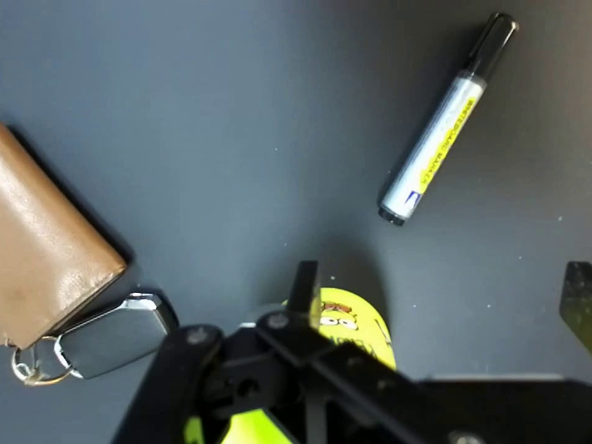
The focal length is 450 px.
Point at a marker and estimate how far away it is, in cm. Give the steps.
Location: (450, 117)
Endpoints: (436, 111), (462, 126)
Size in the image = sqrt((462 - 436)^2 + (126 - 111)^2) = 30 px
Actual size ≈ 1.7 cm
Depth = focal length * actual size / size in the image = 450 * 1.7 / 30 = 25.5 cm
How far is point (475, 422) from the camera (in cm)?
7.3
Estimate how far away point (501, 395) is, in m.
0.091
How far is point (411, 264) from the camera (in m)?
0.285
